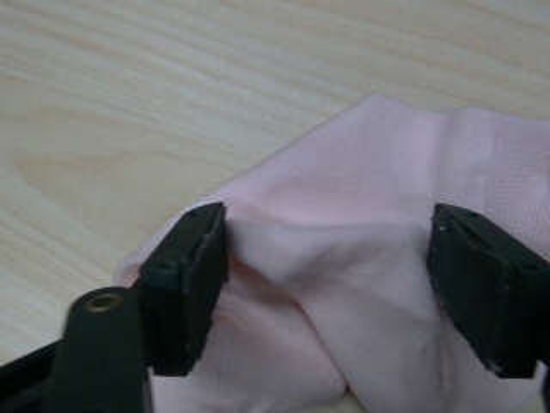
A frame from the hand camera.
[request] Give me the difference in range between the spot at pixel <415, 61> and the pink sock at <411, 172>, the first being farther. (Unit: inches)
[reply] Roughly 1.1 inches.
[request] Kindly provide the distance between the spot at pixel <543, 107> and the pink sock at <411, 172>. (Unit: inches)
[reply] Roughly 2.3 inches.
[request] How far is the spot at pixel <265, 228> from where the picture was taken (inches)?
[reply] Roughly 3.8 inches.
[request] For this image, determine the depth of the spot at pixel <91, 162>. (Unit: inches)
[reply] Roughly 5.3 inches.
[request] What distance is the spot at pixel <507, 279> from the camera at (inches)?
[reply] Roughly 2.4 inches.
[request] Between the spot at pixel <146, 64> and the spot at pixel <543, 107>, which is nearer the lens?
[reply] The spot at pixel <543, 107>.
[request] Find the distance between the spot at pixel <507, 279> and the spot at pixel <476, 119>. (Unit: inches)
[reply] Roughly 2.9 inches.
